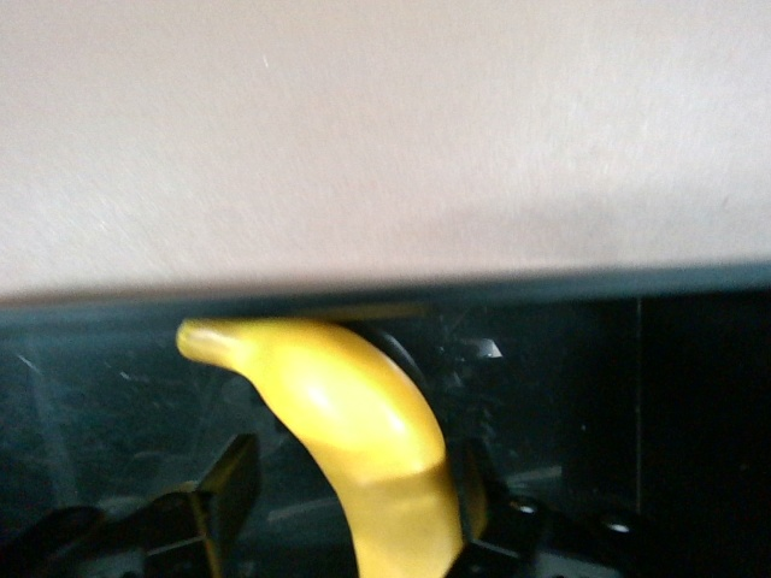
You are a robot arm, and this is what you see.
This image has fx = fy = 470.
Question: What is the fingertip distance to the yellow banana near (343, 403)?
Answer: 44 millimeters

